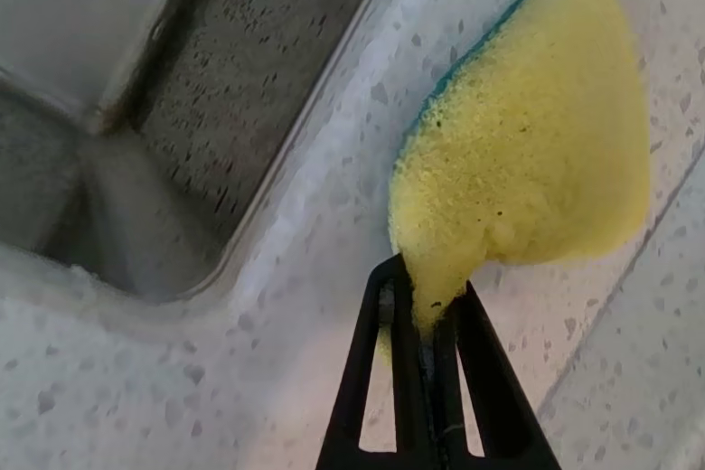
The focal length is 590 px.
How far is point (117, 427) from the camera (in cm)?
12.8
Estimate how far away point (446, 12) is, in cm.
13.7
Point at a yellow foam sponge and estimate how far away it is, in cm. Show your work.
Location: (519, 186)
Edges: (468, 55), (560, 257)
Apparent size = sqrt((560 - 468)^2 + (257 - 55)^2) = 222 px
Physical size: about 4.7 cm
Distance from the camera = focal length * physical size / apparent size = 590 * 4.7 / 222 = 12.5 cm
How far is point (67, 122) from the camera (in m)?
0.292
